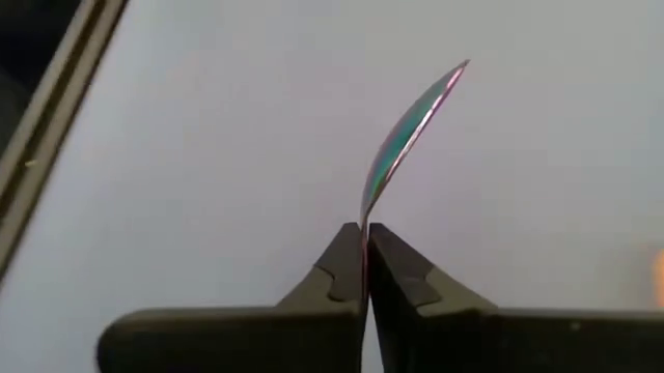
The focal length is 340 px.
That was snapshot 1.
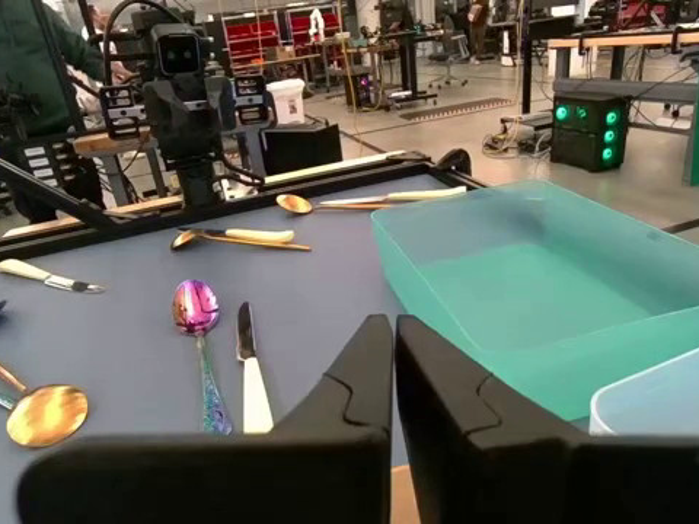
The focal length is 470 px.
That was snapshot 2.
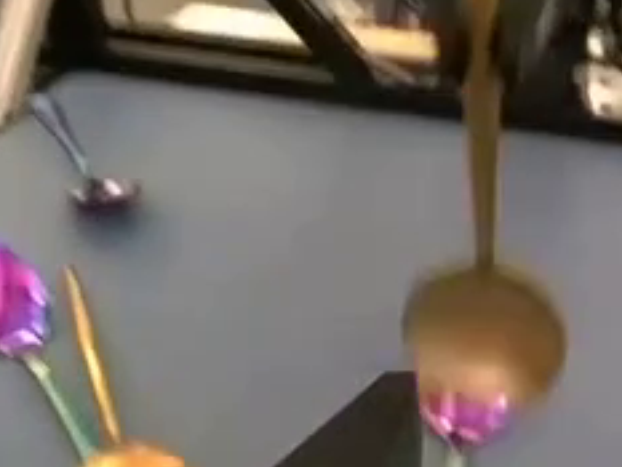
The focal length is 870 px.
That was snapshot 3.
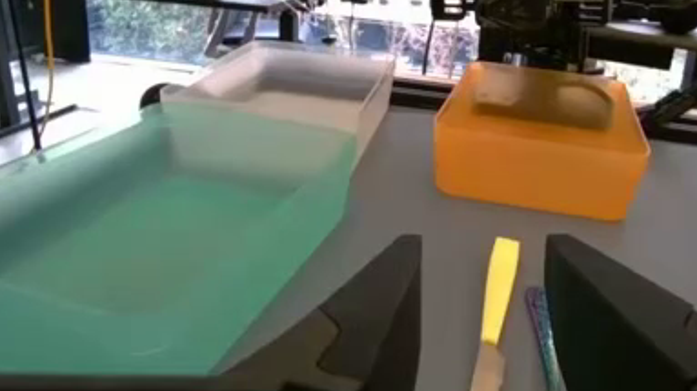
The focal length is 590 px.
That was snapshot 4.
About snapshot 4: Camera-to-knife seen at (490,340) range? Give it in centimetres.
Looks like 35.0 cm.

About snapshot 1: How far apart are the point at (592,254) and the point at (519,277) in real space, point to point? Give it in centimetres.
Roughly 4.2 cm.

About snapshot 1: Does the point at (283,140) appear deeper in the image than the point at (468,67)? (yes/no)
No.

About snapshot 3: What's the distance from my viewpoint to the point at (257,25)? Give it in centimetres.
The point at (257,25) sits about 79.5 cm away.

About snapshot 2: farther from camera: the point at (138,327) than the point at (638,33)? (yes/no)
No.

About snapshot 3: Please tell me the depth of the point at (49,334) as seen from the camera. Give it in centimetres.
43.2 cm.

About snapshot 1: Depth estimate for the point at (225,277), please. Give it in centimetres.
That's 15.0 cm.

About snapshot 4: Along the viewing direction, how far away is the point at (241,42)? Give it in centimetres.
Roughly 294.3 cm from the viewpoint.

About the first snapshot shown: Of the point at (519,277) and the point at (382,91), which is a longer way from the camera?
The point at (382,91).

